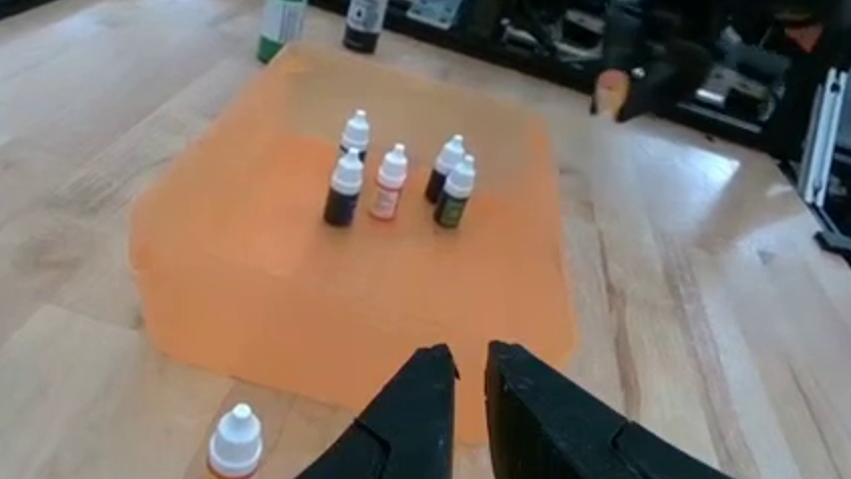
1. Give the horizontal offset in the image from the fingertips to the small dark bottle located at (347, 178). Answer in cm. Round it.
4 centimetres to the left
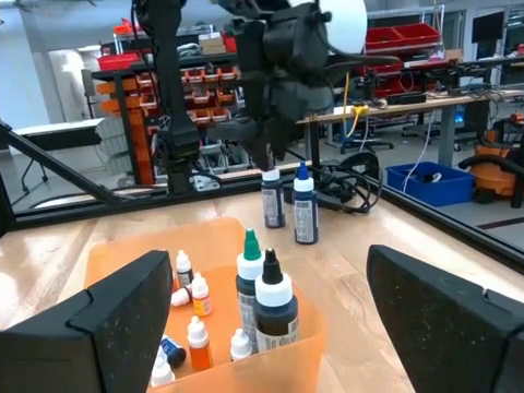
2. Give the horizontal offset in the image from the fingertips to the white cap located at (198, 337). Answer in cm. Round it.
4 centimetres to the left
